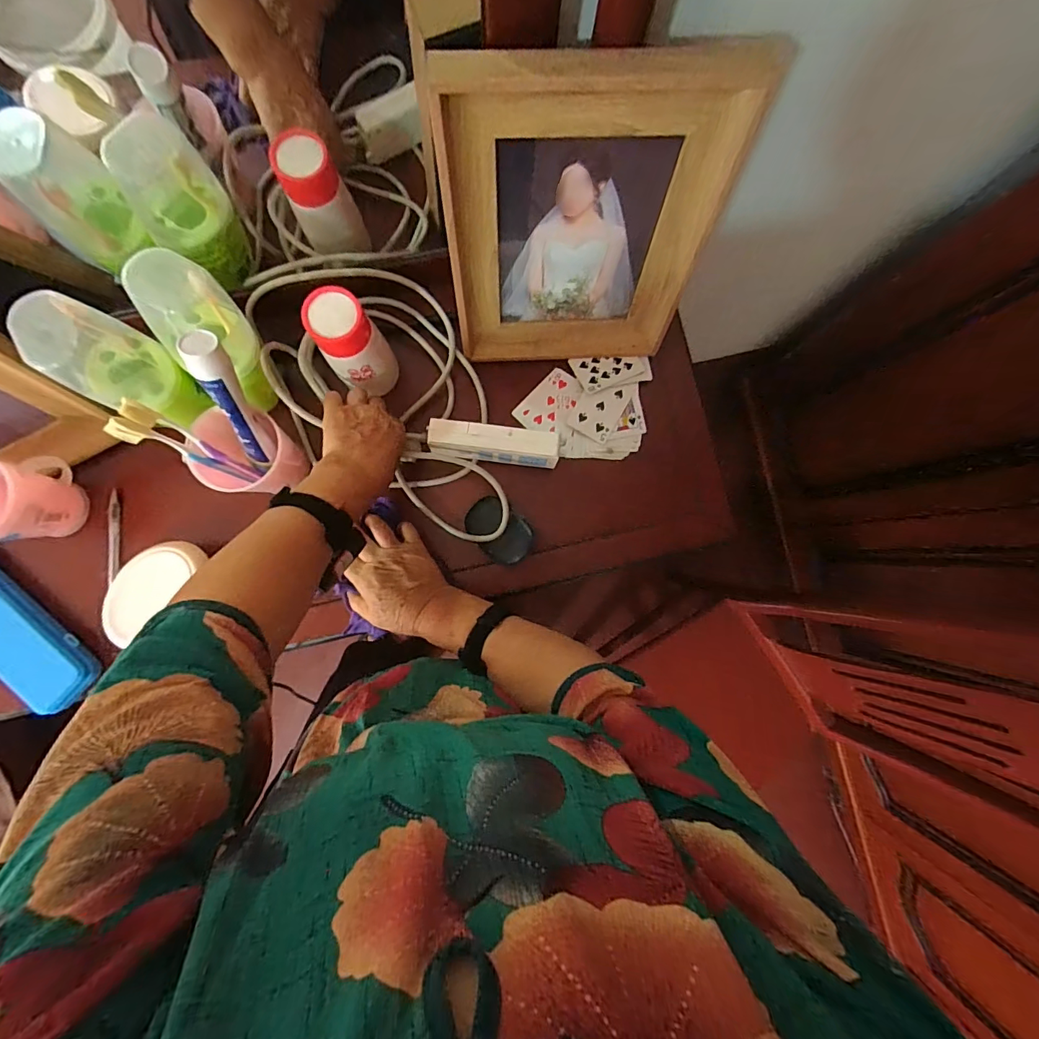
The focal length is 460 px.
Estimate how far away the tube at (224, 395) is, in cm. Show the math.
Endpoints: (186, 332), (271, 464)
Real size ≈ 15.0 cm
Size in pixels = √((271 - 186)² + (464 - 332)²) = 157 px
Distance = focal length × real size / size in pixels = 460 × 15.0 / 157 = 43.9 cm
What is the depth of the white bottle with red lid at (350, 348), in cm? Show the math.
Endpoints: (314, 290), (386, 394)
Real size ≈ 14.4 cm
Size in pixels = √((386 - 314)² + (394 - 290)²) = 126 px
Distance = focal length × real size / size in pixels = 460 × 14.4 / 126 = 52.6 cm
